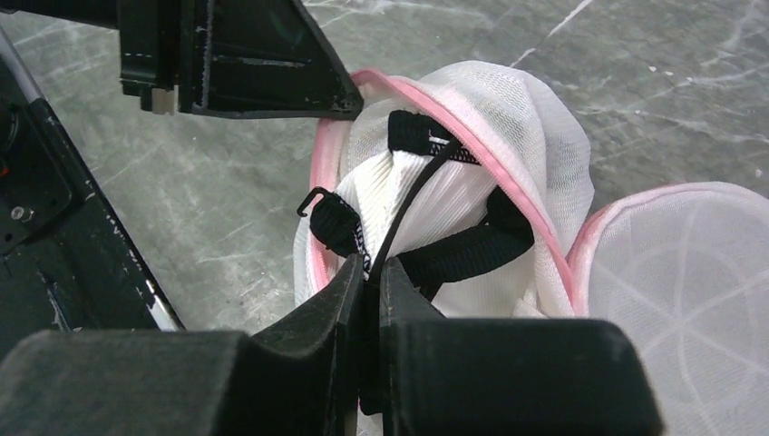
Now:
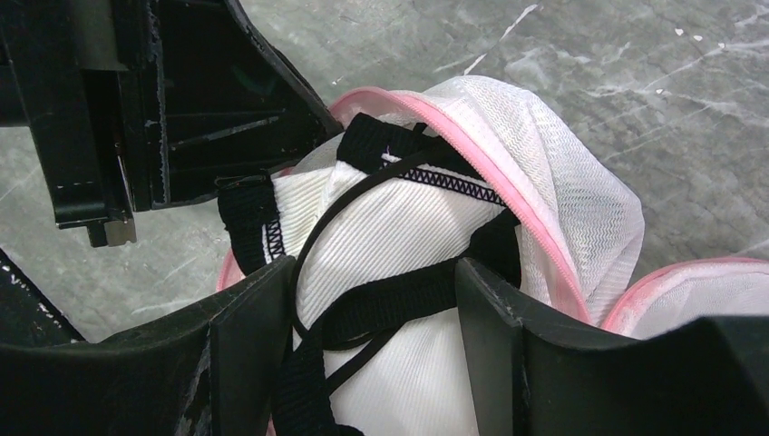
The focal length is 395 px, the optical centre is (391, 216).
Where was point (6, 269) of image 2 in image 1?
[112, 222]
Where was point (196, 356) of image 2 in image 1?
on the gripper
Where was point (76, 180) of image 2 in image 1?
moved
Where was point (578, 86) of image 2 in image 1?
[568, 106]
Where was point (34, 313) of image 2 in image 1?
[123, 256]
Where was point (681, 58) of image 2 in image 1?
[655, 88]
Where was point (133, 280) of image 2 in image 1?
[202, 237]
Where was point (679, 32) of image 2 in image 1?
[653, 69]
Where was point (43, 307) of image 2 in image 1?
[131, 254]
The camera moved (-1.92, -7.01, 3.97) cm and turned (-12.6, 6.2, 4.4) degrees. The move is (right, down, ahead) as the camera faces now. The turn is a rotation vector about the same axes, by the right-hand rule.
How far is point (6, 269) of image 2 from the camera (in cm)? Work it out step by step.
Same point in image 1: (112, 222)
Lens distortion: small
With the camera's turn undone = (112, 222) rotated by (12.6, -6.2, -4.4) degrees = (35, 156)
Parallax in y = 156 − 269 = -113 px
Pixels from centre = 156 − 216 = -60 px
Depth = (focal length × move down − pixels from centre × move ahead) ÷ parallax = (395 × (-7.01) − (-60) × 3.97) ÷ (-113) = (-2768.95 − (-238.2)) ÷ (-113) = -2530.75 ÷ (-113) = 22.4 cm
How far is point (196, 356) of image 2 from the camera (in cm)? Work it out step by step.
Same point in image 1: it moves with the camera, so can't triangulate
Depth ≈ 7.4 cm
